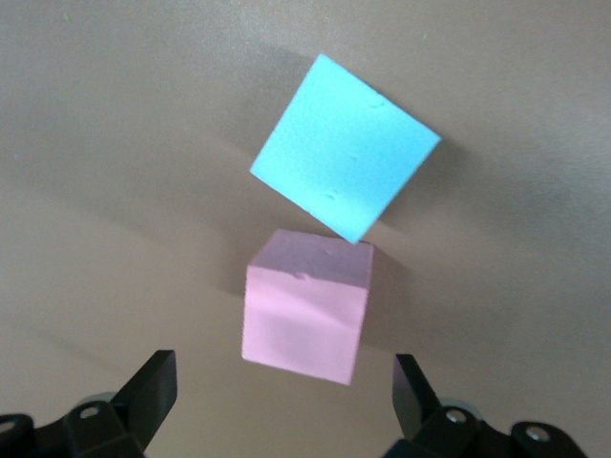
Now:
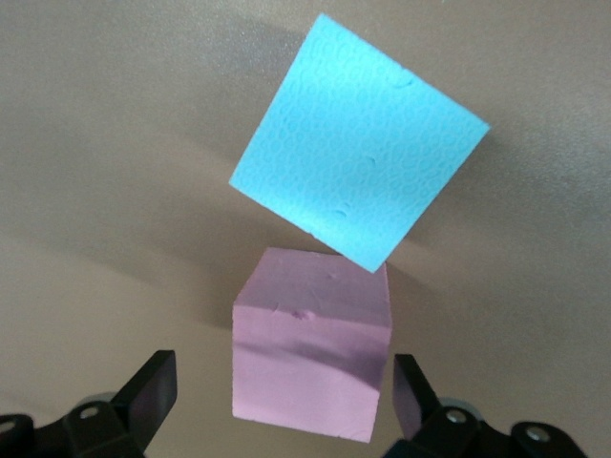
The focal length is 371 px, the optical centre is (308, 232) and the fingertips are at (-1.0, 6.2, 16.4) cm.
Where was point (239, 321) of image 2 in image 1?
[251, 278]
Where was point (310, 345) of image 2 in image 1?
[305, 301]
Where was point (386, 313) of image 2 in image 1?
[365, 279]
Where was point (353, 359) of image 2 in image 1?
[337, 313]
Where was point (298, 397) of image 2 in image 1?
[294, 343]
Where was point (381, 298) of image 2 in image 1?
[363, 269]
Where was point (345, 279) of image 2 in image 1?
[337, 254]
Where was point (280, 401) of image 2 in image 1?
[279, 346]
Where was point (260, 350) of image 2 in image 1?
[266, 303]
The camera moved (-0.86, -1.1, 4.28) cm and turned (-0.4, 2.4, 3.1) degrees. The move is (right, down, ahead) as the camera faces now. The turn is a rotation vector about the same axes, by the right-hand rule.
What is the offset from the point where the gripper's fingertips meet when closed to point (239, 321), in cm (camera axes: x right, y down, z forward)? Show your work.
In image 1: (251, 278)
Lens distortion: small
Corrected for the turn = (251, 278) rotated by (0.4, -2.4, -3.1) degrees = (238, 279)
Shift in y = 279 - 321 = -42 px
Pixels from centre = 279 - 232 = 47 px
Depth = (focal length * move down - pixels from centre * move ahead) / shift = (371 * (-1.1) - 47 * 4.28) / (-42) = (-408.1 - 201.16) / (-42) = -609.26 / (-42) = 14.5 cm
Right of the camera = (x - centre x) * depth / focal length = (239 - 308) * 14.5 / 371 = -2.7 cm
Down from the camera = (y - centre y) * depth / focal length = (321 - 232) * 14.5 / 371 = 3.5 cm
From the fingertips = (right, down, depth) - fingertips = (-2.7, 3.5, 14.5) - (-1.0, 6.2, 16.4) = (-1.7, -2.7, -1.9) cm
Between the fingers? no
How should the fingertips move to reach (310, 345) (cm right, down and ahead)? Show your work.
In image 1: (305, 301)
Lens distortion: small
Corrected for the turn = (305, 301) rotated by (0.4, -2.4, -3.1) degrees = (293, 299)
Shift in y = 299 - 345 = -46 px
Pixels from centre = 299 - 232 = 67 px
Depth = (focal length * move down - pixels from centre * move ahead) / shift = (371 * (-1.1) - 67 * 4.28) / (-46) = (-408.1 - 286.76) / (-46) = -694.86 / (-46) = 15.1 cm
Right of the camera = (x - centre x) * depth / focal length = (310 - 308) * 15.1 / 371 = 0.1 cm
Down from the camera = (y - centre y) * depth / focal length = (345 - 232) * 15.1 / 371 = 4.6 cm
From the fingertips = (right, down, depth) - fingertips = (0.1, 4.6, 15.1) - (-1.0, 6.2, 16.4) = (1.1, -1.6, -1.3) cm
Between the fingers? maybe
